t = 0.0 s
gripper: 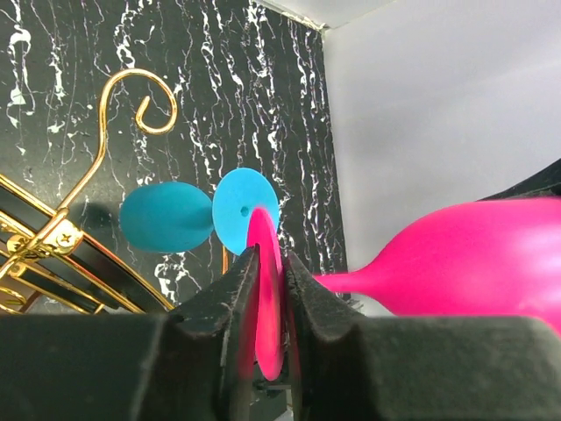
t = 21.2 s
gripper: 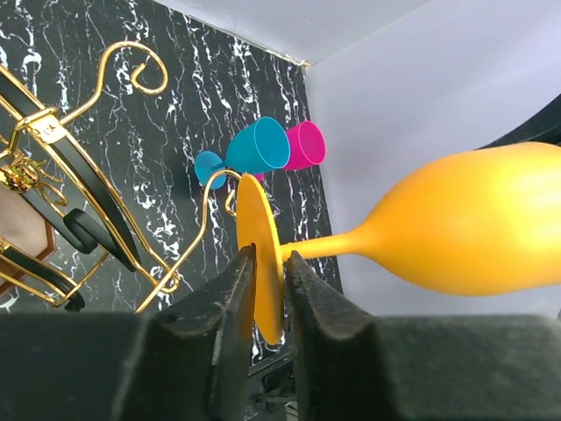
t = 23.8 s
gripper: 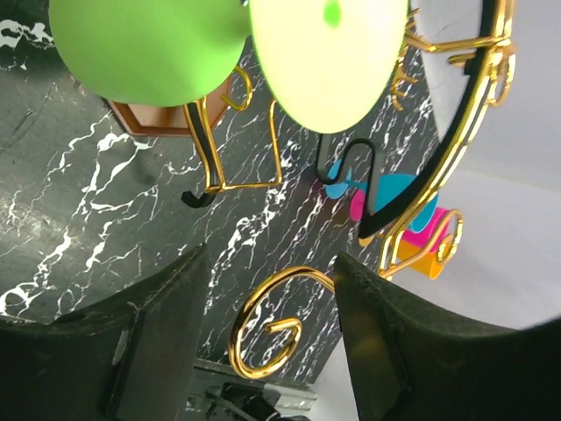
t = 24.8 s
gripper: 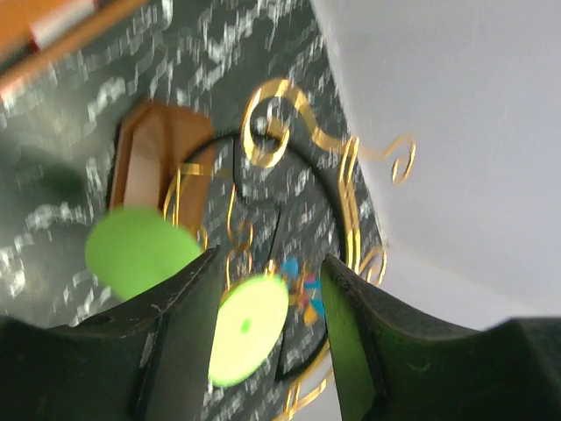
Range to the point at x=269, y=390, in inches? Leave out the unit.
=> 34.2
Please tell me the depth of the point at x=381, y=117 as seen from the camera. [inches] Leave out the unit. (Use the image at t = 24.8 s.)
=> 27.6
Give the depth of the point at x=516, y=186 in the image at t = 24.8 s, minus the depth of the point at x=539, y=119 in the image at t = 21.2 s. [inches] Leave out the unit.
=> 15.9
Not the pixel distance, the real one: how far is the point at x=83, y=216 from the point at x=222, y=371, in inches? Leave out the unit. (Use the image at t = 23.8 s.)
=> 14.3
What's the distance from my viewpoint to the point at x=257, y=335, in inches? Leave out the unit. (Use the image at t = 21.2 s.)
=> 26.2
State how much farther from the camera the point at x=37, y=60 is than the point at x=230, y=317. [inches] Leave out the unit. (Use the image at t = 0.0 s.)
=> 13.3
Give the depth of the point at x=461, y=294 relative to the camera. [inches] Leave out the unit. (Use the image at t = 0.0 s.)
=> 6.2
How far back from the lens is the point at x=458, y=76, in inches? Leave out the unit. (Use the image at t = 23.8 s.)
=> 28.2
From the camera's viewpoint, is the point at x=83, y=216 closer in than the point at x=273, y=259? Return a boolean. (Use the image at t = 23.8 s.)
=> true
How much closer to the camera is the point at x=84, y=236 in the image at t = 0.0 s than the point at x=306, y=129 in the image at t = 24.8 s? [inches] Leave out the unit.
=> 18.2
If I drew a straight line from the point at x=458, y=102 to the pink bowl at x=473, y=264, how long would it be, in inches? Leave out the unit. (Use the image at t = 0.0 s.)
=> 27.5
